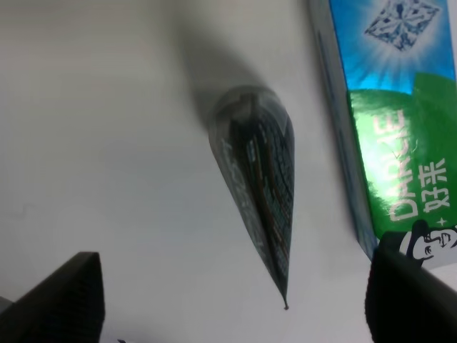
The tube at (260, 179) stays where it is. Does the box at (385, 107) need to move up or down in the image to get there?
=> Down
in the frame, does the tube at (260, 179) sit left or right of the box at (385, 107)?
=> Left
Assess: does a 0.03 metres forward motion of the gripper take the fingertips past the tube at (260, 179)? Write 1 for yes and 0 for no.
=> 0
